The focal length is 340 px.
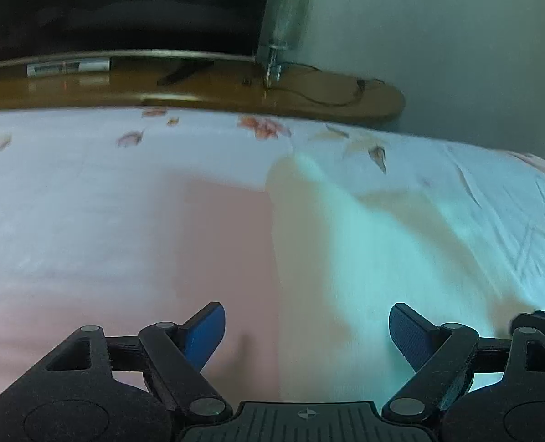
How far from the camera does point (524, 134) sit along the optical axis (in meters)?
1.259

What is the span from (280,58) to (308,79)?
5.24 inches

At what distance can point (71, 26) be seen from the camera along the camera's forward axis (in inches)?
26.96

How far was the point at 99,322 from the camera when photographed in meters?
0.186

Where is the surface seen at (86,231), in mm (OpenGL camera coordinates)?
(-147, -8, -240)

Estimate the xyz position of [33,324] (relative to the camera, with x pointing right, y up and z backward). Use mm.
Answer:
(-153, -63, -169)

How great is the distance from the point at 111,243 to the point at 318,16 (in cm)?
103.5

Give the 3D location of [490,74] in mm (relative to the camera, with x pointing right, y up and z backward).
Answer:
(875, 614, -1090)

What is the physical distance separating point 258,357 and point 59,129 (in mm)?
375

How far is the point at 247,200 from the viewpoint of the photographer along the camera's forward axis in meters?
0.311

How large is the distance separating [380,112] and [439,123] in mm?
551

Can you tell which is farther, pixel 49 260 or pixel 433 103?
pixel 433 103

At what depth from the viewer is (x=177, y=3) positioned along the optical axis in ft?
2.293

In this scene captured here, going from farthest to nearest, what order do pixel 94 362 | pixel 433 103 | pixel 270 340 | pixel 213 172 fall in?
pixel 433 103
pixel 213 172
pixel 270 340
pixel 94 362

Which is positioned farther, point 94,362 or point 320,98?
point 320,98

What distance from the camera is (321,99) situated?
2.727ft

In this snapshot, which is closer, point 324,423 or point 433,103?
point 324,423

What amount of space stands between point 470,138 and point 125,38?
1364 millimetres

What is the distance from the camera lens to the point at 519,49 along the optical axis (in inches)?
39.85

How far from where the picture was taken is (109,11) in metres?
0.682

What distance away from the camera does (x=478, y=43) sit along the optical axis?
1.015 meters

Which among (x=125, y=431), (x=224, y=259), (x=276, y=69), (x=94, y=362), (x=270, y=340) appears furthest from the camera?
(x=276, y=69)
